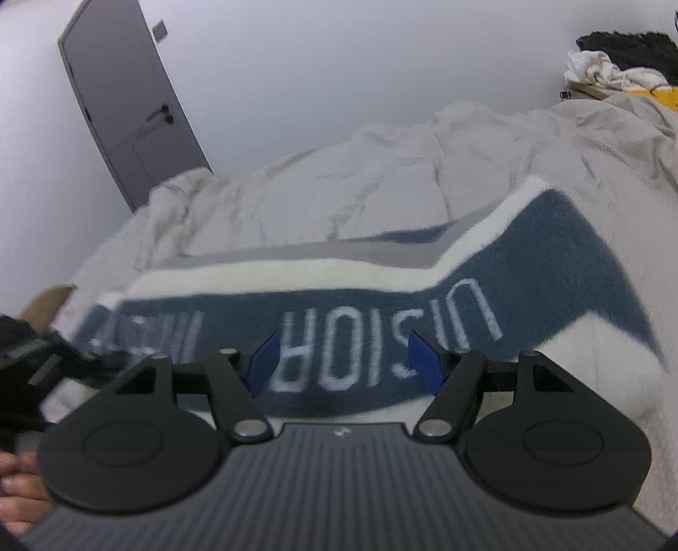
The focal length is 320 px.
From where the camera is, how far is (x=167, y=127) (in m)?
1.327

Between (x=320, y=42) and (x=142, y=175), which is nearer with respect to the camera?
(x=320, y=42)

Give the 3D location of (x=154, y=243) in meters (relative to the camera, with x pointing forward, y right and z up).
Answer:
(0.562, -0.388, 0.046)

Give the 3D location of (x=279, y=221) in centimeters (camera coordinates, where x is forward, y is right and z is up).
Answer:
(49.4, -10.2, 7.0)

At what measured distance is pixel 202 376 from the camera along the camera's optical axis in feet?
0.267

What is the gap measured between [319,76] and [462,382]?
44.25 inches

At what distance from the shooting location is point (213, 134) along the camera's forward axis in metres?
1.286

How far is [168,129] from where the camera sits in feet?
4.382

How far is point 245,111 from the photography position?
1144mm

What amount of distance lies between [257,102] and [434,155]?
2.974 ft

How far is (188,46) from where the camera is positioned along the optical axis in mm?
990

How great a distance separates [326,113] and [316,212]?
2.430 feet

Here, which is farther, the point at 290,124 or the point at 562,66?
the point at 290,124

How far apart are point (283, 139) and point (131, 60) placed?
3.369 feet

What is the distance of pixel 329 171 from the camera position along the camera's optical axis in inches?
23.29

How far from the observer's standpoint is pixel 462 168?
43.1 cm

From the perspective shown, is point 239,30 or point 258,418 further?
point 239,30
